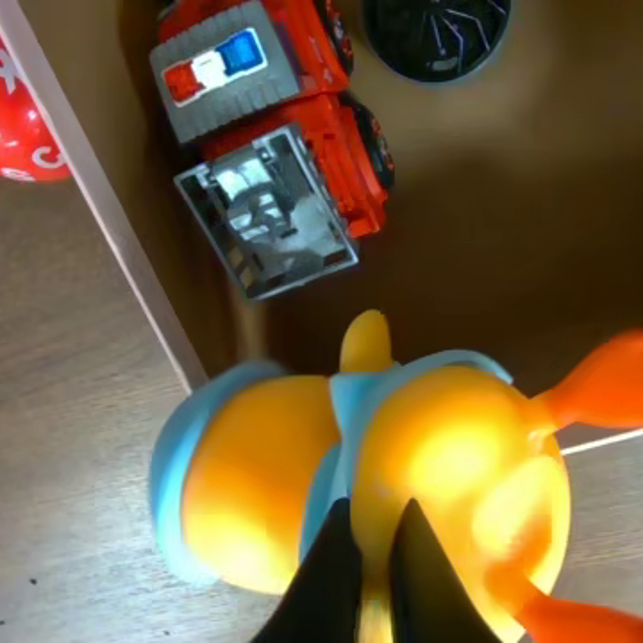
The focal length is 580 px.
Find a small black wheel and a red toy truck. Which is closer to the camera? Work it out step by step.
Small black wheel: pixel (374, 140), depth: about 21.0 cm
Red toy truck: pixel (292, 179), depth: about 16.7 cm
Depths: 16.7 < 21.0
Closer: red toy truck
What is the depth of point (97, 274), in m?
0.27
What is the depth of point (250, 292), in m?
0.19
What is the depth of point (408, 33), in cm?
19.6
